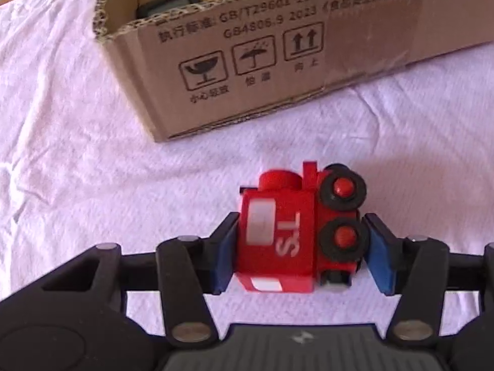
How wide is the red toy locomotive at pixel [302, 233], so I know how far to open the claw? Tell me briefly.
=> The red toy locomotive at pixel [302, 233]: about 4.6 cm.
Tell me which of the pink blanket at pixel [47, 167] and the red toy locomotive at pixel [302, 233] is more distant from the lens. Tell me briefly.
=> Probably the pink blanket.
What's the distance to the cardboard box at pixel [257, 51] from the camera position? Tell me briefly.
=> Roughly 16.5 cm from the viewpoint.
